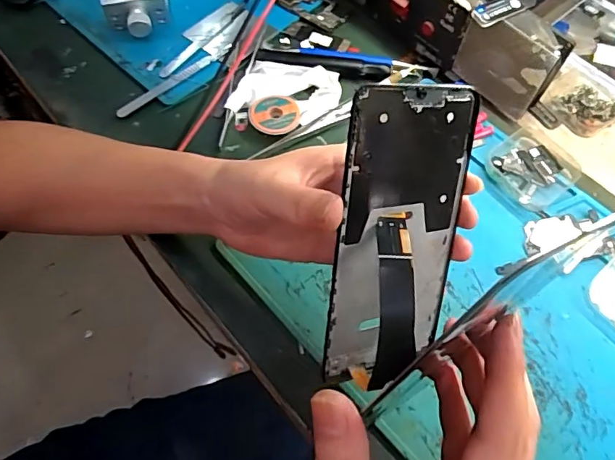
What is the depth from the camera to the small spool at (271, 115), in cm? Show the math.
Opposite edges: (248, 115), (300, 115)
Real size parallel to the image plane ≈ 4.6 cm
Size in the image = 300 - 248 = 52 px
Focal length ≈ 490 px
Distance from the camera = focal length × real size / size in the image = 490 × 4.6 / 52 = 43.3 cm
